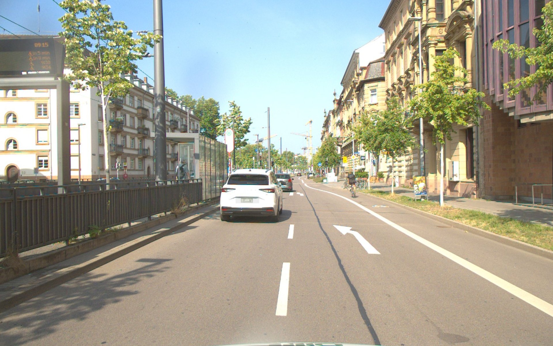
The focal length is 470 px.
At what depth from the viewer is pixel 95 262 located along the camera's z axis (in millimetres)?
7311

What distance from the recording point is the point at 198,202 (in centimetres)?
1753

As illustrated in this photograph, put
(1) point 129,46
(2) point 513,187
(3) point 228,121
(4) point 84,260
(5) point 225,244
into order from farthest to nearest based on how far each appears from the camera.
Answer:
(3) point 228,121 > (2) point 513,187 > (1) point 129,46 > (5) point 225,244 > (4) point 84,260

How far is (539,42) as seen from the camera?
975cm

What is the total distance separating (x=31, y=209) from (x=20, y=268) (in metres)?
0.88

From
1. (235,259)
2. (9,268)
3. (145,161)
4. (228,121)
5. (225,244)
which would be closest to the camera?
(9,268)

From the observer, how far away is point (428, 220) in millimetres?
16006

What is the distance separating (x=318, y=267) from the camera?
7481mm

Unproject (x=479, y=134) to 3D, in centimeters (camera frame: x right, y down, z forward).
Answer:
(968, -166, 2263)

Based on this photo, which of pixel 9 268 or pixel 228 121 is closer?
pixel 9 268

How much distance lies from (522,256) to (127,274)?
7.15 meters

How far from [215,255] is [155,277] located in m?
1.97

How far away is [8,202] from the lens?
6.14m

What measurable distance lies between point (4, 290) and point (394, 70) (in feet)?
138

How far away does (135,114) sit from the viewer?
247 ft

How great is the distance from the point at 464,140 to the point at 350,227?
14.8 meters

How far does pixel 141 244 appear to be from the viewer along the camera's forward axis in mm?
9415

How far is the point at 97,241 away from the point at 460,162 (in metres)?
21.4

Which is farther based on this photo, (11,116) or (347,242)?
(11,116)

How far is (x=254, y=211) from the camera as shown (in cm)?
1315

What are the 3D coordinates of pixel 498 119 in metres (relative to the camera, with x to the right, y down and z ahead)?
(10.06, -2.21, 21.45)

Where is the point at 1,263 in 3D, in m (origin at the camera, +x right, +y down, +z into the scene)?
(-3.59, 1.14, 5.98)

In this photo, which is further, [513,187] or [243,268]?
[513,187]
